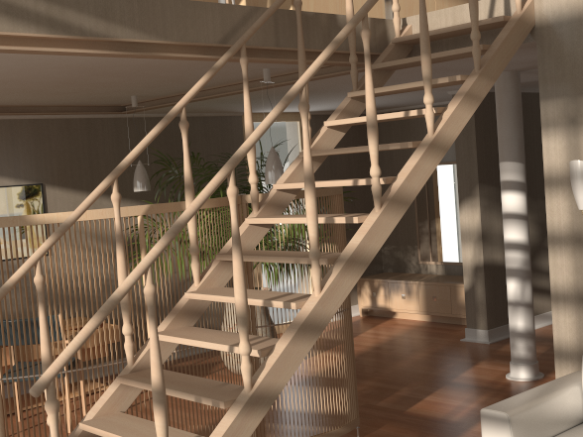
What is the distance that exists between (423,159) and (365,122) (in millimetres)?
741

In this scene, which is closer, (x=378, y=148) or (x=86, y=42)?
(x=378, y=148)

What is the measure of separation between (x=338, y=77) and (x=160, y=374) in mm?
3466

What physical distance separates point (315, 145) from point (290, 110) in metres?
4.38

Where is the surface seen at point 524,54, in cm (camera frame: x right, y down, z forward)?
(150, -106, 561)

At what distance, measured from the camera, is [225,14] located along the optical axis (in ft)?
16.0

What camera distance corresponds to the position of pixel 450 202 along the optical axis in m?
9.77

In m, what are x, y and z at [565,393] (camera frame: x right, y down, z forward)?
(1.37, 0.88, 4.30)

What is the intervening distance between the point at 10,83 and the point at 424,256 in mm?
5491

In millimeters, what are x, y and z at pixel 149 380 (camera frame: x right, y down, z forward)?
(-656, 749, 4120)

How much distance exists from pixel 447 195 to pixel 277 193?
5212 mm

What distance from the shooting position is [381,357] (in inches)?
315

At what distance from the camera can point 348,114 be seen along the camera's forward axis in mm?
5272

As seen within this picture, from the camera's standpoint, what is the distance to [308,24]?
5260 millimetres

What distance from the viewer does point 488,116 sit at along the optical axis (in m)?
8.25

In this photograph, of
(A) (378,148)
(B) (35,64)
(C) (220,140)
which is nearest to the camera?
(A) (378,148)

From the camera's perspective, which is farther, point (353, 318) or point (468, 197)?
point (353, 318)

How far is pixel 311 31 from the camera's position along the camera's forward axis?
5.28 metres

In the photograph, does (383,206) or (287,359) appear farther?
(383,206)

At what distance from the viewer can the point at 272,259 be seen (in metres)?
4.28

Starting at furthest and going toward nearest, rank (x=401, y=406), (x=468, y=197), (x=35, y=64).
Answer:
1. (x=468, y=197)
2. (x=401, y=406)
3. (x=35, y=64)

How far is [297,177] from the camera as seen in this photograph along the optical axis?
5011mm

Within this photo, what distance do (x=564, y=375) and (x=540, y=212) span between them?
403cm
